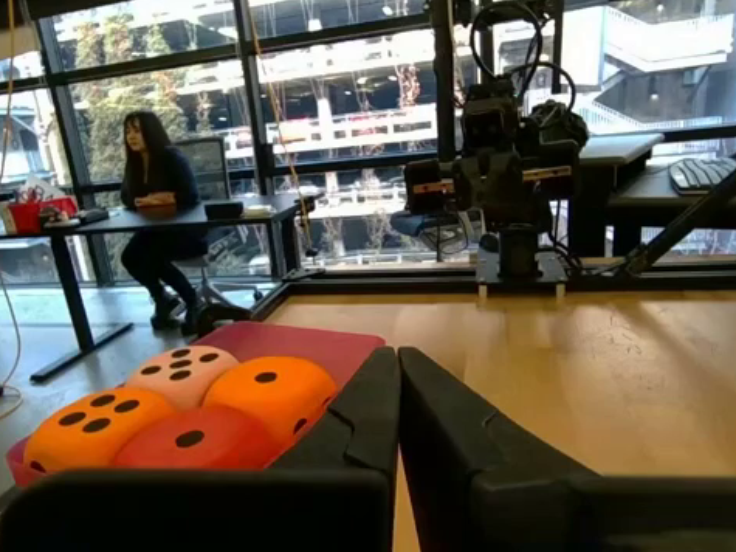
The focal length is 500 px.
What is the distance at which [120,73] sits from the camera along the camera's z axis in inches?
113.45

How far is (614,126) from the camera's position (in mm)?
2542

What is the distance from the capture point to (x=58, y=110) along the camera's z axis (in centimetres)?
297.4

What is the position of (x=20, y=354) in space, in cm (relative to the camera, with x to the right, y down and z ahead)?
(-182.8, 41.1, 252.0)

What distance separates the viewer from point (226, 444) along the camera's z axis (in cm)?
27.8

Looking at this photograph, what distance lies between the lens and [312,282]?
2.626 feet

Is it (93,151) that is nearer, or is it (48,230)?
(48,230)

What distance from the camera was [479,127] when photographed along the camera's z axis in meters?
0.57

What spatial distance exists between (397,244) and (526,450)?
282.1cm

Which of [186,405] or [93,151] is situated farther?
[93,151]

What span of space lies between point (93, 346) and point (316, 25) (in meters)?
2.04

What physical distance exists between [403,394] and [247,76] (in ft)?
9.67

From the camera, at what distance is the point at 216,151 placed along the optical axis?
8.103ft

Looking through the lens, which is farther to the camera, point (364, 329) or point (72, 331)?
point (72, 331)

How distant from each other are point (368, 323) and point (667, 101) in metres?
2.48

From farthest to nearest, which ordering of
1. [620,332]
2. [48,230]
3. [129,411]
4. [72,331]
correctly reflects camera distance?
1. [72,331]
2. [48,230]
3. [620,332]
4. [129,411]

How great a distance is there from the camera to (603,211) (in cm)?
90.6

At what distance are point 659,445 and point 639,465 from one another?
3.2cm

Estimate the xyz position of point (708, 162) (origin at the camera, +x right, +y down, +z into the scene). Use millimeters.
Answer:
(665, -223, 1010)

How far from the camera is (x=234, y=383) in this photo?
342mm

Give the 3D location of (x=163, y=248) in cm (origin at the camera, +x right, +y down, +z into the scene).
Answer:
(-99.6, -13.2, 238.7)

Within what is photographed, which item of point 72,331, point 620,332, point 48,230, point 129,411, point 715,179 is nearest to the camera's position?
point 129,411

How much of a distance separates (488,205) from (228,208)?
4.531 feet
